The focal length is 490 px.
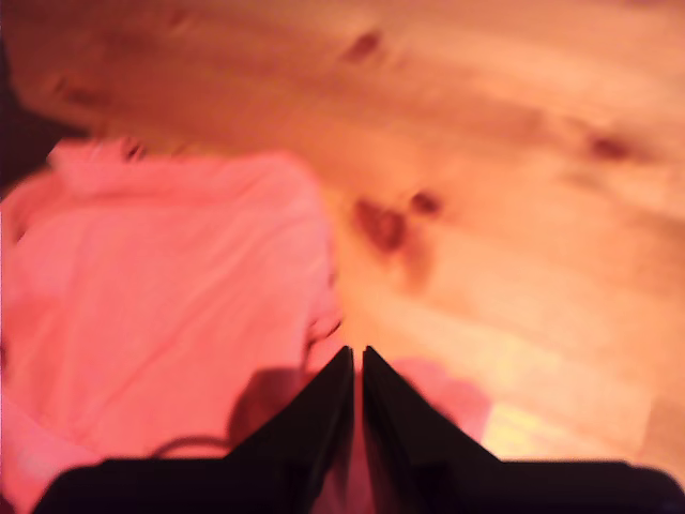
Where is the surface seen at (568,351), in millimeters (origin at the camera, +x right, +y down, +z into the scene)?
(106, 46, 236)

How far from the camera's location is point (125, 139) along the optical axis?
1.071ft

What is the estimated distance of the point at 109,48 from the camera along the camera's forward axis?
0.366 metres

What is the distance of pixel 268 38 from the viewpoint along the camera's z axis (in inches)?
13.75

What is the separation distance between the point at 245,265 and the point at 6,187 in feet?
0.602

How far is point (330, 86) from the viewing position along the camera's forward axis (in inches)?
12.74

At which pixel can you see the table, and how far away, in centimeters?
(513, 161), 28.3 centimeters

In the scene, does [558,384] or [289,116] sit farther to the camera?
[289,116]

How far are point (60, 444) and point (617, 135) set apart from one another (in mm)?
338

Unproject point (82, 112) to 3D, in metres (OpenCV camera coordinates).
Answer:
(-0.186, -0.101, 0.342)

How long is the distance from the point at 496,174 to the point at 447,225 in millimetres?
43

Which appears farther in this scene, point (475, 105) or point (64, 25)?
point (64, 25)

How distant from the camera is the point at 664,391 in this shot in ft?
0.731

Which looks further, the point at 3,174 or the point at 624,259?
the point at 3,174

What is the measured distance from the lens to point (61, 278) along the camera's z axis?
0.274 m

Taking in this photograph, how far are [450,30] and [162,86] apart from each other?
202mm

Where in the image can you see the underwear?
[162, 311]

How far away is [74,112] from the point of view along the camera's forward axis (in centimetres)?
34.3

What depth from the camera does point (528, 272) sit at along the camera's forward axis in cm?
25.5
